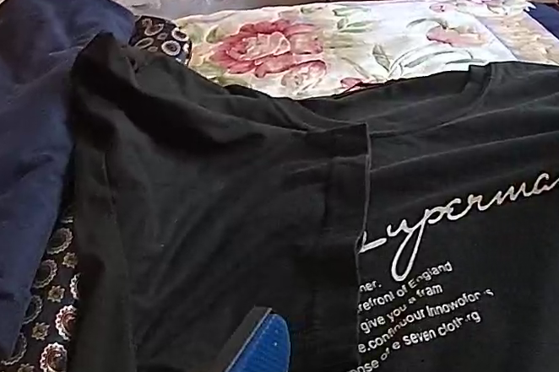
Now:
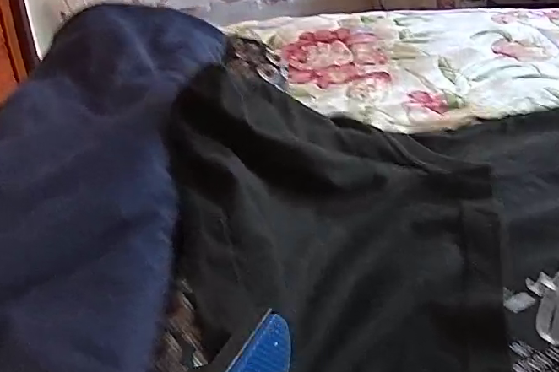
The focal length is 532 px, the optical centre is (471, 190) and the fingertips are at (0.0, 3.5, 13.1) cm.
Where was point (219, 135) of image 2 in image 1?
[109, 94]
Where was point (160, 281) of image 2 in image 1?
[49, 215]
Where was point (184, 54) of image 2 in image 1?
[93, 31]
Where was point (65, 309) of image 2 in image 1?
out of view
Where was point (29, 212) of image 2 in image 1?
out of view
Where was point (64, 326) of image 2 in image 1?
out of view
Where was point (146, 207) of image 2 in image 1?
[42, 154]
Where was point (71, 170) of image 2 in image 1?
out of view
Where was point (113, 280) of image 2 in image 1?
[10, 212]
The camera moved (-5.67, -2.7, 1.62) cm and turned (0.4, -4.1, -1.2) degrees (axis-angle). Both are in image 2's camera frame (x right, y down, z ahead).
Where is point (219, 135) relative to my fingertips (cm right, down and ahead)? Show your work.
In image 1: (109, 94)
Lens distortion: too large to triangulate
Depth by eye ≈ 22.9 cm
Right of the camera ≈ -11.8 cm
Down from the camera ≈ -2.6 cm
From the fingertips = (right, down, depth) - fingertips = (-11.8, -2.6, 22.9) - (0.0, 3.5, 13.1) = (-11.8, -6.1, 9.8) cm
If I closed now, would that point be between the fingertips? no
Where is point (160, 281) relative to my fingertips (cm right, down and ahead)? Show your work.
In image 1: (49, 215)
Lens distortion: too large to triangulate
Depth by eye ≈ 18.0 cm
Right of the camera ≈ -12.1 cm
Down from the camera ≈ 3.5 cm
From the fingertips = (right, down, depth) - fingertips = (-12.1, 3.5, 18.0) - (0.0, 3.5, 13.1) = (-12.1, 0.0, 4.9) cm
If I closed now, would that point be between the fingertips? no
